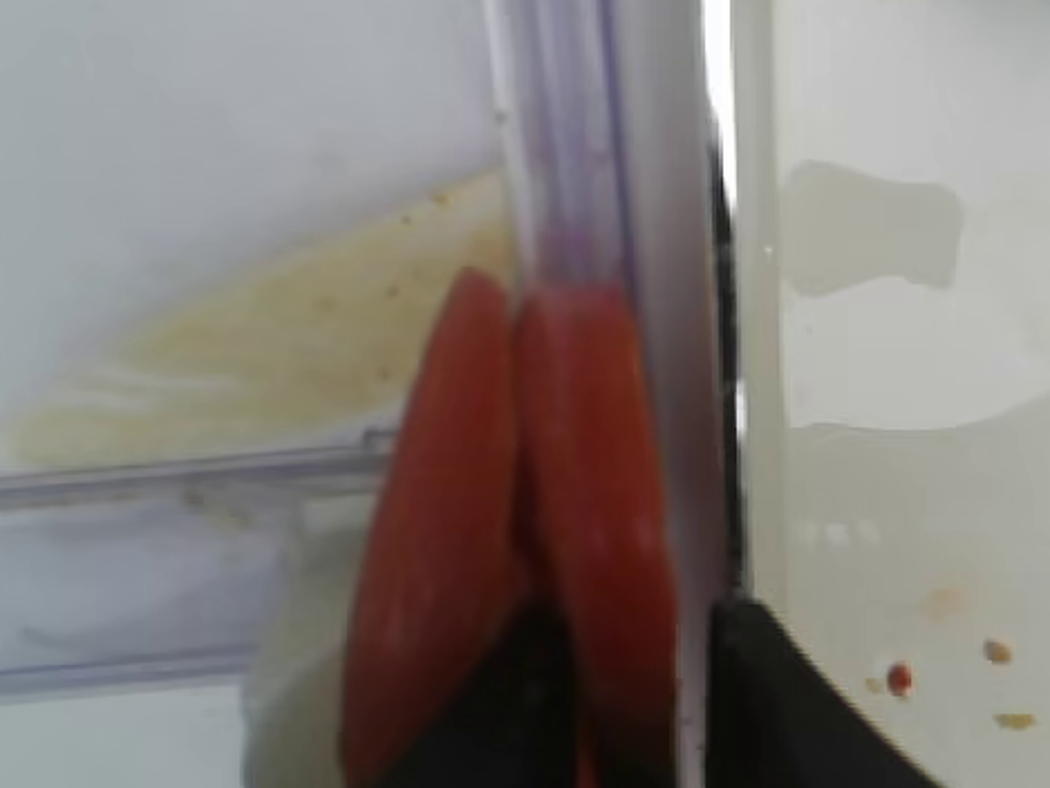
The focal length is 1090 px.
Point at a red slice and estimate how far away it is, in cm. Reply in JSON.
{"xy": [437, 580], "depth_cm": 10.0}
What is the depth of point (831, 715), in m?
0.09
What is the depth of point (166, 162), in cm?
13.3
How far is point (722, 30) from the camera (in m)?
0.13
